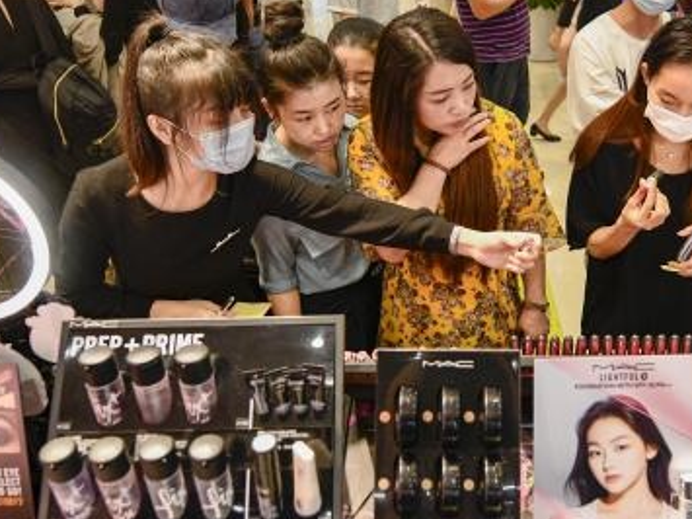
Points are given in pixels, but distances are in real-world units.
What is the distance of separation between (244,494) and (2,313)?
1.53ft

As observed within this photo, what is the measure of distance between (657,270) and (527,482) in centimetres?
79

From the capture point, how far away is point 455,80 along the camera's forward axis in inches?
69.4

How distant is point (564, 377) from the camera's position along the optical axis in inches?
48.0

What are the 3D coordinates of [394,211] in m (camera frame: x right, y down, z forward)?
(0.11, -0.10, 1.73)

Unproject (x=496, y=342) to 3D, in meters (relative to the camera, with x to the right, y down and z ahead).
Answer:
(0.37, 0.20, 1.93)

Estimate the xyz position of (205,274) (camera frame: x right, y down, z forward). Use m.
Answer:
(-0.30, 0.03, 1.86)

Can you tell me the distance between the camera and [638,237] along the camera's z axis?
184 centimetres

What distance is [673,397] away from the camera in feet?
4.02

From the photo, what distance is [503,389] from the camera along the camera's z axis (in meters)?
1.19

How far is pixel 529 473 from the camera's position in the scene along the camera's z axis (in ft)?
4.30

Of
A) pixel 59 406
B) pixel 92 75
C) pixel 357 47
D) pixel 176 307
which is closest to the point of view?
pixel 59 406

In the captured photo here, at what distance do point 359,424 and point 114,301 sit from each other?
731 mm

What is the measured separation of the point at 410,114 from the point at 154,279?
683 millimetres

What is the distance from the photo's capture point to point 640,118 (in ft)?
5.89

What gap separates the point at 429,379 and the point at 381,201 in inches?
24.9

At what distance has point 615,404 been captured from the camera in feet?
4.04

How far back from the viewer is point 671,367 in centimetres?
121

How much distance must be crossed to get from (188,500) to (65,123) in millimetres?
2479

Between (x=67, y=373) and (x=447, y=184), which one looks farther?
(x=447, y=184)

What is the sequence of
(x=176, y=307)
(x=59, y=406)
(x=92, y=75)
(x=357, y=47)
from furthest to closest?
1. (x=92, y=75)
2. (x=357, y=47)
3. (x=176, y=307)
4. (x=59, y=406)

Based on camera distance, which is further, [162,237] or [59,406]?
[162,237]

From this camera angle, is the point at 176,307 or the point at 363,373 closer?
the point at 363,373
